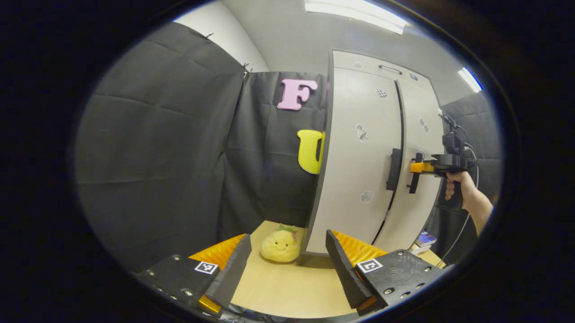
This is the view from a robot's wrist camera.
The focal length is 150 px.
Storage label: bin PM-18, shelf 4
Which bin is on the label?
PM-18

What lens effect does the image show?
Strong fisheye distortion with dark edges

Estimate the camera's range to the spot at [289, 261]. Use inches.
about 22 inches

Check which of the yellow plush toy at [281, 246] and the pale grey shoe cabinet at [359, 148] is farther from the camera.
the yellow plush toy

Tell me the distance from the viewpoint to the spot at [286, 212]. Use inches.
about 42 inches

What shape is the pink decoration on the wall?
It is shaped like the letter F.

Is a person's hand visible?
Yes, a hand is holding a device on the right.

The spot at [388, 152] and the spot at [274, 96]: which is further from the camera?
the spot at [274, 96]

